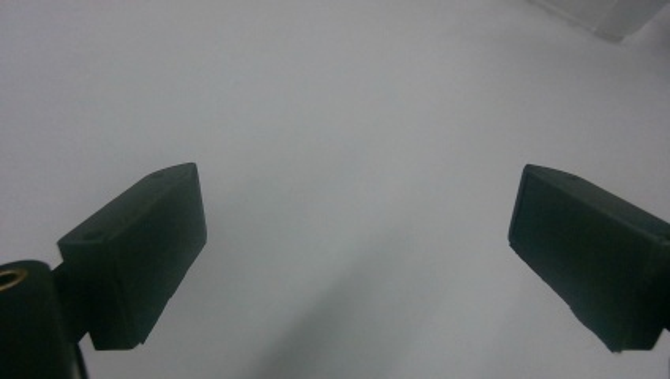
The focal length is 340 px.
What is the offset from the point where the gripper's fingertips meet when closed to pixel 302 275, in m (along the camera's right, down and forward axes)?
(-0.025, 0.035, 0.050)

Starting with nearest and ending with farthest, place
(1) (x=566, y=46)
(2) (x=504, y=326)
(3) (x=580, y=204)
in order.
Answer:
(3) (x=580, y=204)
(2) (x=504, y=326)
(1) (x=566, y=46)

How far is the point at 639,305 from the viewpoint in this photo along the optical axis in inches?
2.41

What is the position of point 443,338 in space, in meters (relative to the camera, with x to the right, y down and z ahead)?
(0.050, 0.069, 0.156)

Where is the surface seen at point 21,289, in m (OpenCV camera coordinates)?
(-0.049, 0.016, 0.053)

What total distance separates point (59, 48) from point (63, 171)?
10.6cm

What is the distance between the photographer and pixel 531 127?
255 millimetres

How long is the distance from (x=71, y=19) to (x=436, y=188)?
0.28m

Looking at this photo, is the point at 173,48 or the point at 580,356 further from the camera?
the point at 173,48

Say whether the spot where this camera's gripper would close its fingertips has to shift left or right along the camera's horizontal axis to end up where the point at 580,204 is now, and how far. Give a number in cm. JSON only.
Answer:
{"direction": "right", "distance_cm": 4.2}

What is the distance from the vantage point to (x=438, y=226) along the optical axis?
0.19 meters

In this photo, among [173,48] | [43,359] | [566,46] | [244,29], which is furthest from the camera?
[566,46]

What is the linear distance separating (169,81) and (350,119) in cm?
12.0

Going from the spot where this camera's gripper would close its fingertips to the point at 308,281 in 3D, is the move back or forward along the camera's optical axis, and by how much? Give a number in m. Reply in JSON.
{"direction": "forward", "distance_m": 0.049}

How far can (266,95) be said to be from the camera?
8.98 inches

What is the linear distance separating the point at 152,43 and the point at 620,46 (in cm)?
44.4

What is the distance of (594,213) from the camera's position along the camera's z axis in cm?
6.9

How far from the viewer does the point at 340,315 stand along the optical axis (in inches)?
6.10

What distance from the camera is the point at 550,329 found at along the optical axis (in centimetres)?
16.7

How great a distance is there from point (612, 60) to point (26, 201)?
475 millimetres

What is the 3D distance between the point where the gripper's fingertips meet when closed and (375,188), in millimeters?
88

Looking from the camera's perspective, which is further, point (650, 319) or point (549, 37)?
point (549, 37)

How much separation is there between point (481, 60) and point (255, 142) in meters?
0.21

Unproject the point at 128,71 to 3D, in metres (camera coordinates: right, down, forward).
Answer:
(-0.133, -0.076, 0.221)

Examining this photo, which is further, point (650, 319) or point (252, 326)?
point (252, 326)

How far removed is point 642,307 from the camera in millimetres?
61

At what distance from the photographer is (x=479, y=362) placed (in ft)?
0.50
